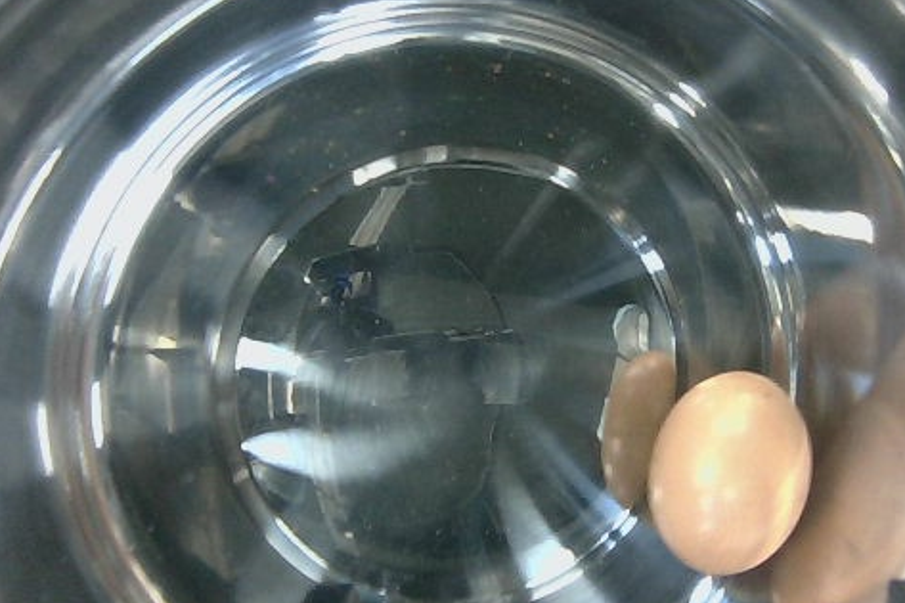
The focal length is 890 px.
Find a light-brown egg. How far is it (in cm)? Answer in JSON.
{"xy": [731, 454], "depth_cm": 23.5}
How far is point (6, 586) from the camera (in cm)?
16.3
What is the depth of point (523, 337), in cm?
26.0
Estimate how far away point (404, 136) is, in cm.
23.6
